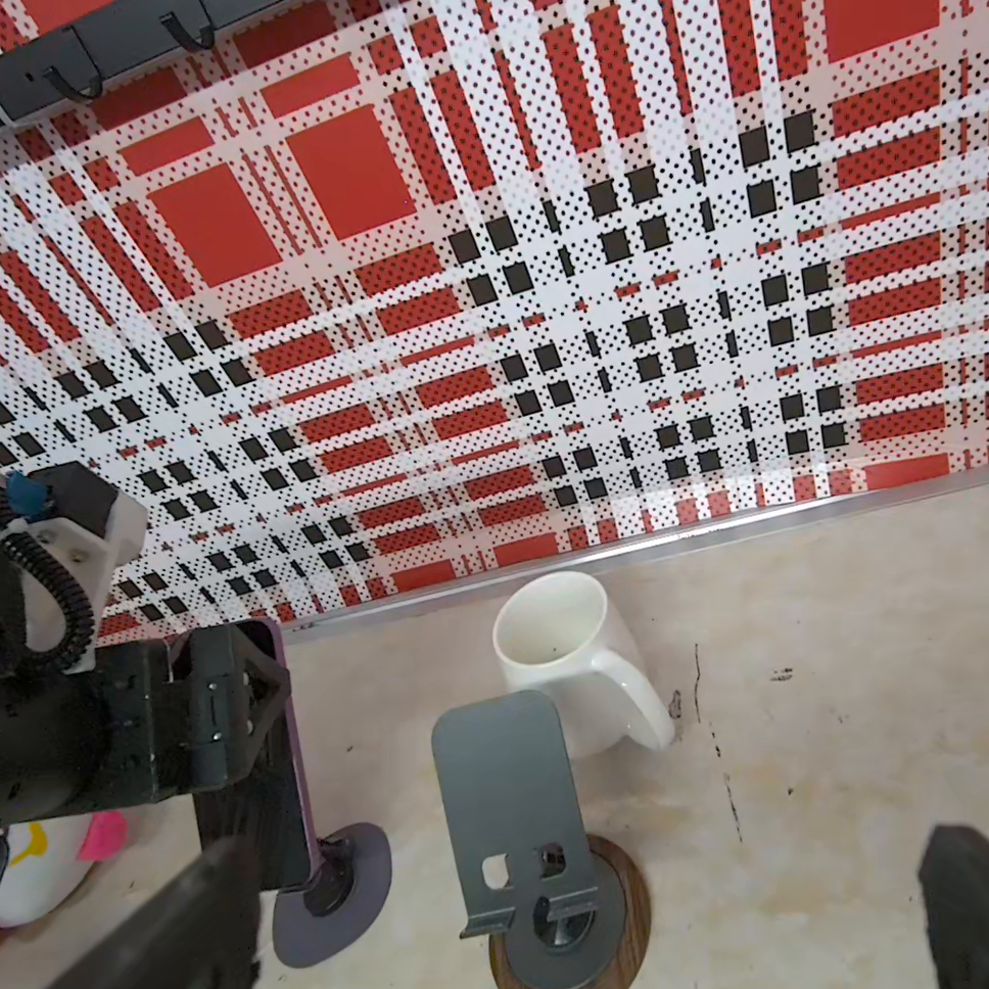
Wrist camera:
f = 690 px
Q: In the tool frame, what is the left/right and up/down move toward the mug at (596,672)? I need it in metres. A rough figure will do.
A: 0.01 metres to the right; 0.19 metres down
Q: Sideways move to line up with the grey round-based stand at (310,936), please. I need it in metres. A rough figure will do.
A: 0.17 metres to the left
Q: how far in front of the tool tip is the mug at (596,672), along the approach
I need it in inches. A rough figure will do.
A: Roughly 11 inches
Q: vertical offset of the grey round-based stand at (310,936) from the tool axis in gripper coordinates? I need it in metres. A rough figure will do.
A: 0.34 metres down
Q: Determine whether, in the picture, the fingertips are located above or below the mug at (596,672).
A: Below
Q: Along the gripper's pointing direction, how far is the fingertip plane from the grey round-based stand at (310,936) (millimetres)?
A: Roughly 209 millimetres
